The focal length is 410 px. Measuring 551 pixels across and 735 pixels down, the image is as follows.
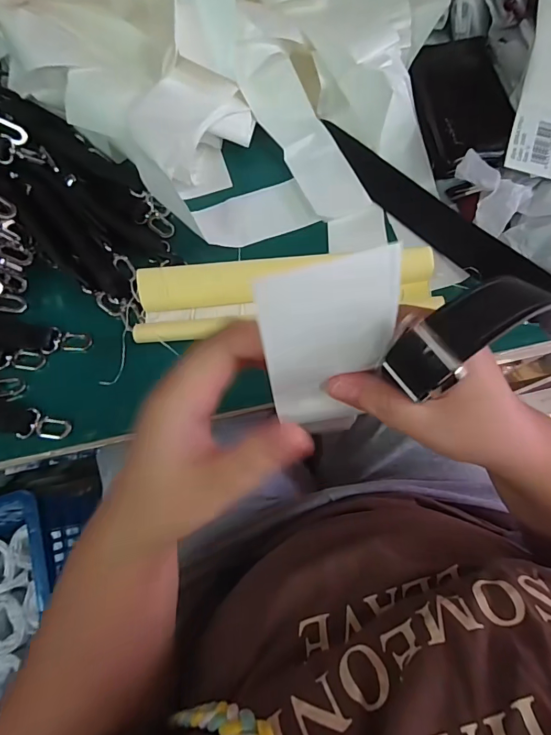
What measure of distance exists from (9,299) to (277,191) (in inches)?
11.01

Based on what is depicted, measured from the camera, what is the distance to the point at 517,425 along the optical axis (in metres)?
0.204

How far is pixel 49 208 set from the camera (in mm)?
407

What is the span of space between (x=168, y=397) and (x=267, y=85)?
39.3 cm

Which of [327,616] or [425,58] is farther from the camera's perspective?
[425,58]

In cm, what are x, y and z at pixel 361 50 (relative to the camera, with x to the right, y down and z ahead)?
(8.7, -31.1, 37.4)

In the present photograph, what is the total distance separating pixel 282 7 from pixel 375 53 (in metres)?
0.111

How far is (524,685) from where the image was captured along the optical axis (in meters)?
0.179

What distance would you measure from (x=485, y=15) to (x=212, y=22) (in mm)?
299

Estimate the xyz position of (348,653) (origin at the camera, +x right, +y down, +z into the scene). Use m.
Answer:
(0.041, 0.145, 0.222)

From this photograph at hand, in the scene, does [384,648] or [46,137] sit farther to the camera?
[46,137]

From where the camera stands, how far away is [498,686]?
182mm

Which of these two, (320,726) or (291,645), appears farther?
(291,645)

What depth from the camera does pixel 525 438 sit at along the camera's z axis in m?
0.209

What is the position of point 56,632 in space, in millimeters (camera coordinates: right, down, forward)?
(-119, 145, 259)

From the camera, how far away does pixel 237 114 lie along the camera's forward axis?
1.381ft

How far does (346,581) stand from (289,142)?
1.366 feet

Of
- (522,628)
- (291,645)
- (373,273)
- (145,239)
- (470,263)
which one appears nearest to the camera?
(373,273)

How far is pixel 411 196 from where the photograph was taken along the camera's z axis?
0.412 metres

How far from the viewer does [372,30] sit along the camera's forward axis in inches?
15.07

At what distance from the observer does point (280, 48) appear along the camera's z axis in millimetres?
393

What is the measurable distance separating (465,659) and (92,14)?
0.598 metres

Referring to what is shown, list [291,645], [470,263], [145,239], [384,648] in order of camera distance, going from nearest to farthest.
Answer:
[384,648]
[291,645]
[470,263]
[145,239]
